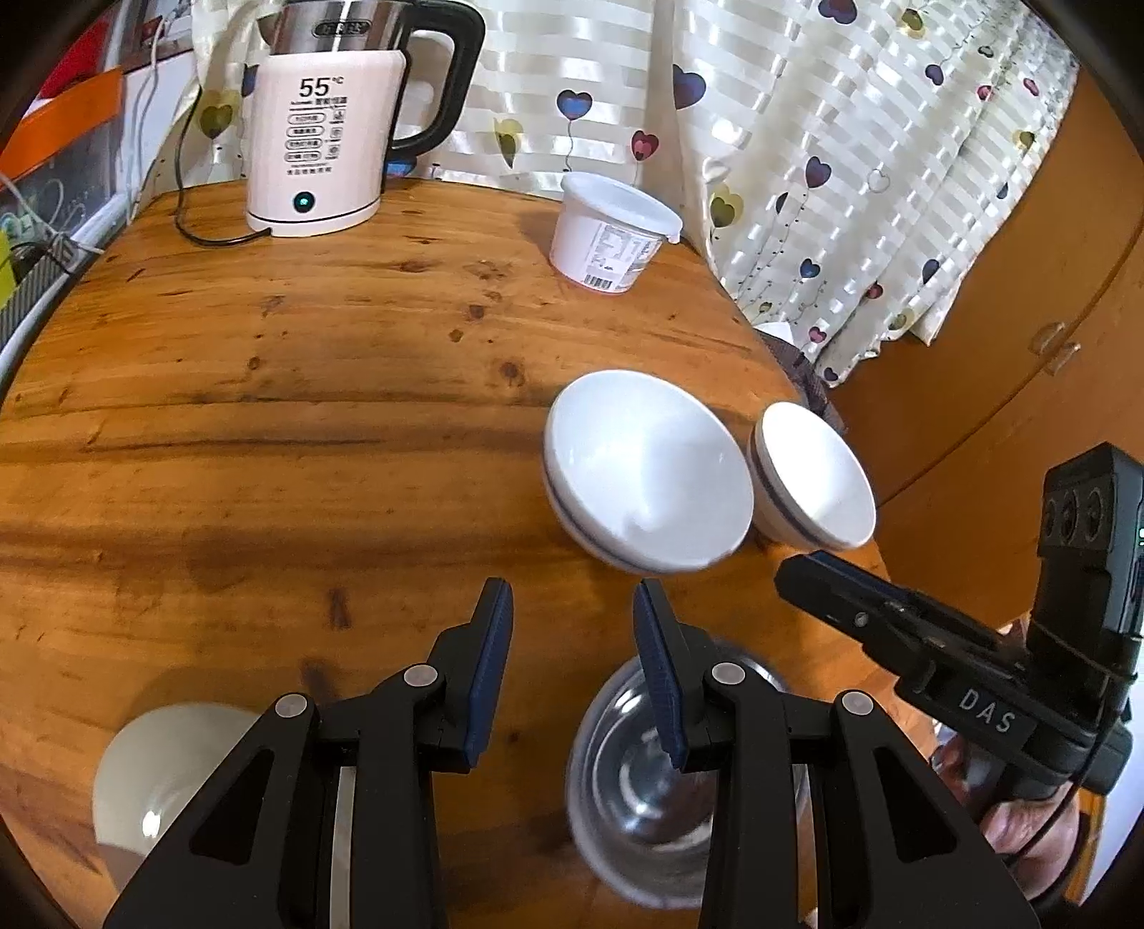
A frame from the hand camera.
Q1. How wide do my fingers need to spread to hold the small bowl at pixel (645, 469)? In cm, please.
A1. I'd put it at 10.9 cm.

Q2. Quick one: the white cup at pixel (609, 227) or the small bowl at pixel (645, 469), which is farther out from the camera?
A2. The white cup.

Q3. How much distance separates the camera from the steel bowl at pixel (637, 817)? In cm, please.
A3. Maybe 15.9 cm.

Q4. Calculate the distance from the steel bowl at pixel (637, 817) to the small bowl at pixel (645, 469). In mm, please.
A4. About 184 mm apart.

